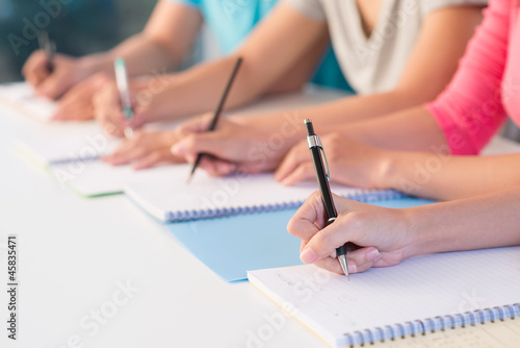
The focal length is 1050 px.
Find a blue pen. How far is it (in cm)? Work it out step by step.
Location: (124, 92)
Endpoints: (119, 58), (130, 137)
Size in the image = sqrt((130 - 119)^2 + (137 - 58)^2) = 80 px
Actual size ≈ 11.3 cm
Distance from the camera = focal length * actual size / size in the image = 1050 * 11.3 / 80 = 148.3 cm
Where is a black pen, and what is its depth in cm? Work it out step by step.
Location: (323, 185)
Endpoints: (307, 119), (348, 279)
Size in the image = sqrt((348 - 307)^2 + (279 - 119)^2) = 165 px
Actual size ≈ 14.4 cm
Distance from the camera = focal length * actual size / size in the image = 1050 * 14.4 / 165 = 91.6 cm
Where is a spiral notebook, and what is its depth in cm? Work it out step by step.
Location: (228, 194)
Endpoints: (126, 194), (403, 194)
Size in the image = 403 - 126 = 277 px
Actual size ≈ 29.2 cm
Distance from the camera = focal length * actual size / size in the image = 1050 * 29.2 / 277 = 110.7 cm
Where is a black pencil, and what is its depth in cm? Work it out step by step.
Location: (217, 112)
Endpoints: (188, 181), (240, 57)
Size in the image = sqrt((240 - 188)^2 + (181 - 57)^2) = 134 px
Actual size ≈ 15.7 cm
Distance from the camera = focal length * actual size / size in the image = 1050 * 15.7 / 134 = 123.0 cm
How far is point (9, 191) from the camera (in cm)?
116.9
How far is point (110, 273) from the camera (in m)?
0.924
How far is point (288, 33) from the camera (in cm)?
155.8
